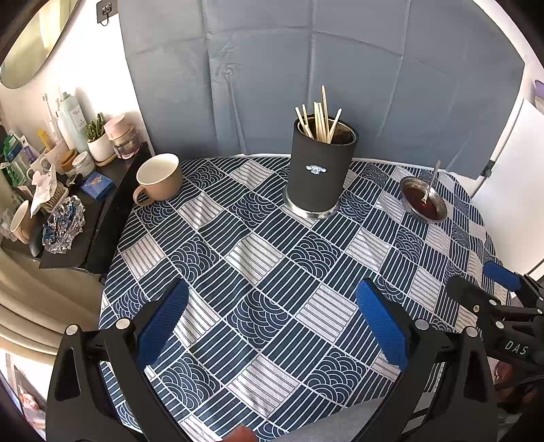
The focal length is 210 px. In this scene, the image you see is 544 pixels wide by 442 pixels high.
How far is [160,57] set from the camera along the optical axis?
0.910 feet

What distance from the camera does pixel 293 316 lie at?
0.285 metres

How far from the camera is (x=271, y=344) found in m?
0.258

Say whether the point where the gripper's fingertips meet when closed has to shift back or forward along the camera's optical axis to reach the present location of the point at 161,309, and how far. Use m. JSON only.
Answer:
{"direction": "back", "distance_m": 0.052}

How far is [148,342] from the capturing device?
0.205ft

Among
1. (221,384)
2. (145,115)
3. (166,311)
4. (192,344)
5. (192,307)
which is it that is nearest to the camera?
(166,311)

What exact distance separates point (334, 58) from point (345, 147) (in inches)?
8.29

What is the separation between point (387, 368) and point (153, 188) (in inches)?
20.30

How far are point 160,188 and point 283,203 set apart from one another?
24.6cm

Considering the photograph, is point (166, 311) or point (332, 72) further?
point (332, 72)

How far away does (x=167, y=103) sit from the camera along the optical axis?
36.7 centimetres

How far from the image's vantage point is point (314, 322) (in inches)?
10.99

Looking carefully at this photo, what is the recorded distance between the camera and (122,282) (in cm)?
29.3

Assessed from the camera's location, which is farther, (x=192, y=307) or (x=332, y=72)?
(x=332, y=72)

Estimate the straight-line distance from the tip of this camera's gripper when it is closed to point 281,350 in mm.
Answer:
191

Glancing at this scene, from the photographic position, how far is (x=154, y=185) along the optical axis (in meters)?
0.350

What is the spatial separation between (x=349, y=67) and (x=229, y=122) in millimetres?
288

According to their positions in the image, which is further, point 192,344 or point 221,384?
point 192,344

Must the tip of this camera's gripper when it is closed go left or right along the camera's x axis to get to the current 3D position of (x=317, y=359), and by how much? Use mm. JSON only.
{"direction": "right", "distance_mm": 66}

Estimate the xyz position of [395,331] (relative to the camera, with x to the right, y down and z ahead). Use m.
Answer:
(0.051, 0.045, 0.065)

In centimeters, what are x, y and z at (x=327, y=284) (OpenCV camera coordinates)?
(8.9, 10.0, 31.7)

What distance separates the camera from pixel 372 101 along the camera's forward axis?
0.375 metres

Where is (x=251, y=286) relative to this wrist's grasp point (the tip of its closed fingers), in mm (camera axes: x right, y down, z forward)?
(-31, 65, 180)

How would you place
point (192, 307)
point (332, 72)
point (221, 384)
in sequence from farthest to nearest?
1. point (332, 72)
2. point (192, 307)
3. point (221, 384)

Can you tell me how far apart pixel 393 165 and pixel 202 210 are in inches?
20.79

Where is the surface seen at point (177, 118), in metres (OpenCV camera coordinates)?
(-0.213, -0.234, 0.402)

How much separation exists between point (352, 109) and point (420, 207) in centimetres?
28.1
